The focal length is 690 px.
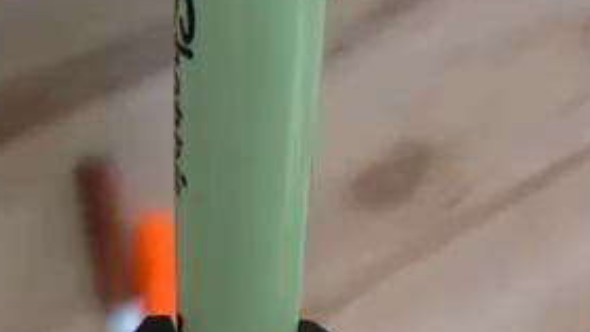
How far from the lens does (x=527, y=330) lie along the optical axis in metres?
0.298

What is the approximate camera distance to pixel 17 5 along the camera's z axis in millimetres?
205

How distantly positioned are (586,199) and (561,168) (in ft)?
0.064

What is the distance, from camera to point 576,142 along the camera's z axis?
304 mm

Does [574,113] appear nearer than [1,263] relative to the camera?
No

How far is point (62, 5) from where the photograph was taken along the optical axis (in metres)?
0.211

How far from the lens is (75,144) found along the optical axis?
0.700ft

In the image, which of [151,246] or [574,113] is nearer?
[151,246]

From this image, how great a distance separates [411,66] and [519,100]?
0.051 m

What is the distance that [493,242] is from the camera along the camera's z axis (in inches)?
11.34

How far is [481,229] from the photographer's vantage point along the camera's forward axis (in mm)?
285

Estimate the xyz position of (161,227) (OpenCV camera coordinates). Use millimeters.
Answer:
(-44, 20, 223)

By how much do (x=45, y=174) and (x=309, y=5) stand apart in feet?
0.498

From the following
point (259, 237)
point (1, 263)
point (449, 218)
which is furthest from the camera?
point (449, 218)

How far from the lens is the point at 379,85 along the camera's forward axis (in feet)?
0.859

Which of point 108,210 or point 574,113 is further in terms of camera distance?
point 574,113

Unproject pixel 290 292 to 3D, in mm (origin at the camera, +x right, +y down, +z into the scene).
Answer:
(-1, 17, 91)

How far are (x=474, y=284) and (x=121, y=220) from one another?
0.480 ft

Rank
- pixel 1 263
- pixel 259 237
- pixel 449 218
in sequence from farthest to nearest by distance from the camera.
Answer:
1. pixel 449 218
2. pixel 1 263
3. pixel 259 237

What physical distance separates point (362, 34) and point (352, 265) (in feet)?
0.274

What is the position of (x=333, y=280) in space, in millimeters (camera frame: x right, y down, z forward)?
(13, 43, 256)

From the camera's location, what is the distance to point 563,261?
304 mm
